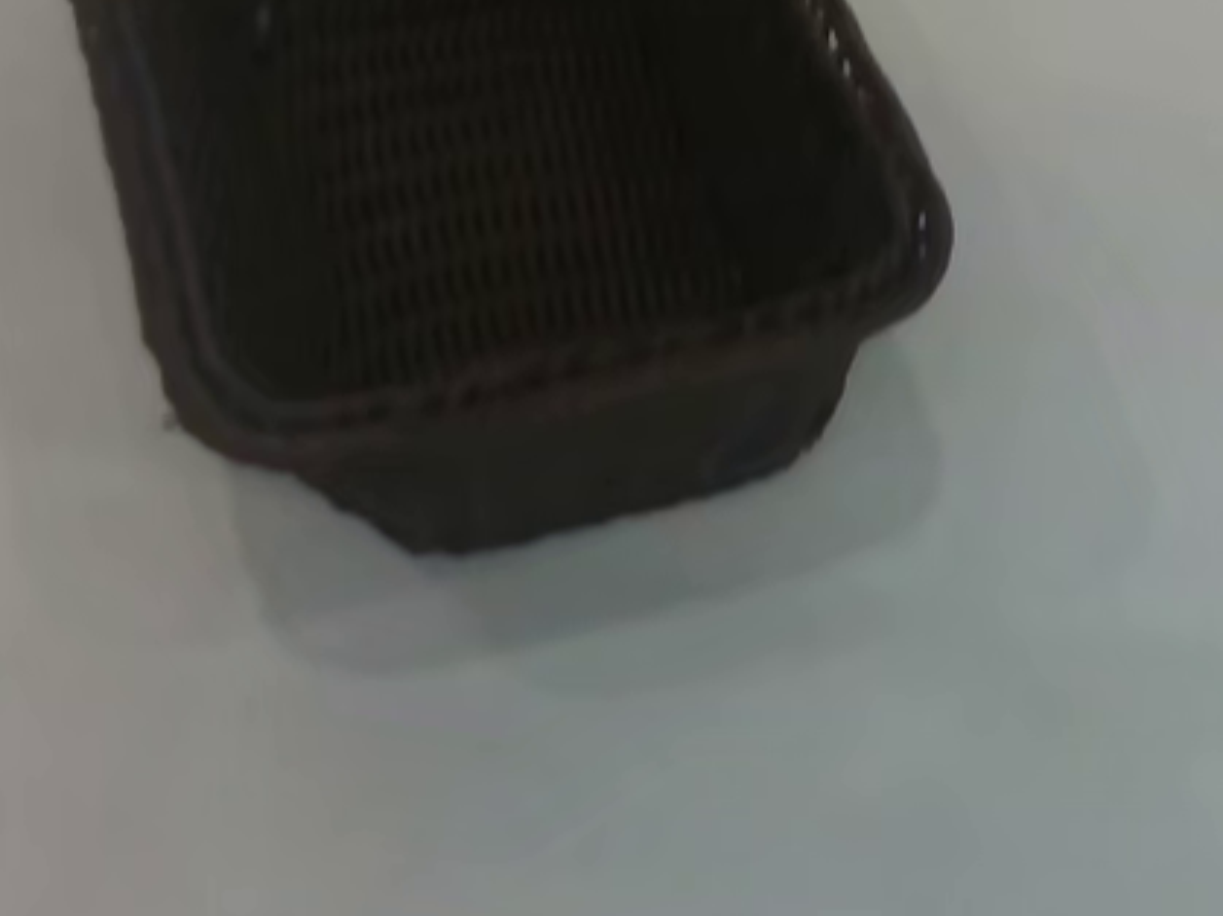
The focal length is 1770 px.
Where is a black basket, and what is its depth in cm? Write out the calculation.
Location: (529, 421)
Edges: (129, 252), (950, 252)
Apparent size = 950 − 129 = 821 px
Physical size ≈ 19.7 cm
Depth = focal length × physical size / apparent size = 1770 × 19.7 / 821 = 42.5 cm
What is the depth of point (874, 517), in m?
0.536
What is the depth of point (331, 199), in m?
0.562
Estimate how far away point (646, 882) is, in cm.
47.0
